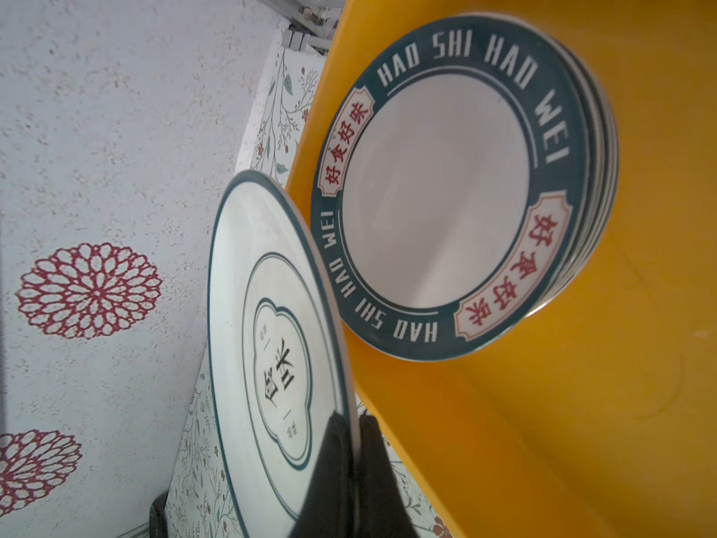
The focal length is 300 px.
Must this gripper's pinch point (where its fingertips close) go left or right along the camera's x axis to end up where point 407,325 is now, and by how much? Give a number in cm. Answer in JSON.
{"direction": "right", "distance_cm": 3.2}

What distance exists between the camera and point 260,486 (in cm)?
16.7

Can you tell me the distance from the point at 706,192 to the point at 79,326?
699mm

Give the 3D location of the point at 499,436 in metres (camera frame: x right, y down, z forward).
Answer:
(0.086, 0.096, 0.187)

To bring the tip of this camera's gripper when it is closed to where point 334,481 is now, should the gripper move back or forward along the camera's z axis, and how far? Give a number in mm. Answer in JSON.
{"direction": "back", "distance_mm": 27}

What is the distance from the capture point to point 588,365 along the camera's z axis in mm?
164

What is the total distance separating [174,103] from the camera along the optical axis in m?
0.399

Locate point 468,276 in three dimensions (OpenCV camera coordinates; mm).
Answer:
(61, 4, 168)

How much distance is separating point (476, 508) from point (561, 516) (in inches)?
1.89

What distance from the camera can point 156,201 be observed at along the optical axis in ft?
1.470

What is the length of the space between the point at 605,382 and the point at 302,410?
6.14 inches

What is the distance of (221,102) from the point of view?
1.416ft

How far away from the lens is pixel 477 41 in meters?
0.155

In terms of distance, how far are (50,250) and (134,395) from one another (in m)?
0.328

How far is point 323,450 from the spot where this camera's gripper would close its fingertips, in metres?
0.019

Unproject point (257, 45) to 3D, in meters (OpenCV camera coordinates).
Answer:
(-0.145, -0.300, 0.422)

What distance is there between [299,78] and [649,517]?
17.73 inches

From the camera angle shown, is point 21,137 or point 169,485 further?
point 169,485

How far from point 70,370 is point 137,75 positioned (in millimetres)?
458

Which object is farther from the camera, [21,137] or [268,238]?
[21,137]

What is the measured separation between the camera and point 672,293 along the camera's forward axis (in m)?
0.142

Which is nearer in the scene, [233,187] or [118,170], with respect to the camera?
[233,187]

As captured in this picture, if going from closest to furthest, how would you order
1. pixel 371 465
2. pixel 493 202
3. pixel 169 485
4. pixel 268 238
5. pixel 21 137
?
pixel 371 465
pixel 268 238
pixel 493 202
pixel 21 137
pixel 169 485

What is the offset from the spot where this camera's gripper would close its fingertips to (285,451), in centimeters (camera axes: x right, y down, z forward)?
(-3.3, 3.4, 5.1)

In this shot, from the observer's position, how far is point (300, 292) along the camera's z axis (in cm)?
12.6

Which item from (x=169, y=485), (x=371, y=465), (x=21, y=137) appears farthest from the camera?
(x=169, y=485)

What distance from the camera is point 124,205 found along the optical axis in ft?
1.400
